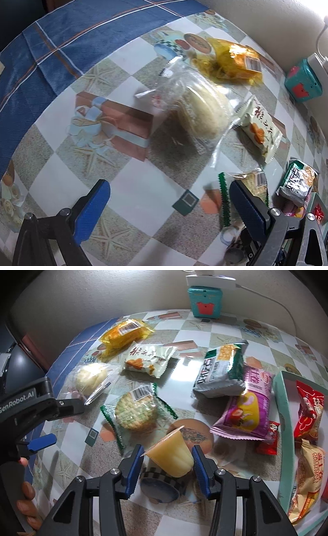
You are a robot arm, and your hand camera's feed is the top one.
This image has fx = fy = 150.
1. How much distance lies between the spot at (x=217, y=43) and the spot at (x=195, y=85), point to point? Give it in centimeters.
10.2
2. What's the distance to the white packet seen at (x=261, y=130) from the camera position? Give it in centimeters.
16.4
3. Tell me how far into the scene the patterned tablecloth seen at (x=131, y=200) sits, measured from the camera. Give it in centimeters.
12.8
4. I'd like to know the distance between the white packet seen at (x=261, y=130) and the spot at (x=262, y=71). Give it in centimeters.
16.9
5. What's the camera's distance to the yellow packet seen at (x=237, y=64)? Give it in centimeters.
17.1
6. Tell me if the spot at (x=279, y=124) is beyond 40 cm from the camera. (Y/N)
N
